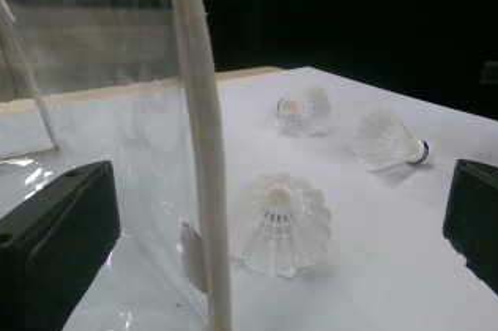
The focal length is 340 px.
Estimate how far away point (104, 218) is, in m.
0.08
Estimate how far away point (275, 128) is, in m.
0.42
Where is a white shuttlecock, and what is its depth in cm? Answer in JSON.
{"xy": [386, 147], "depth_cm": 36.2}
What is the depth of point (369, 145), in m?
0.37
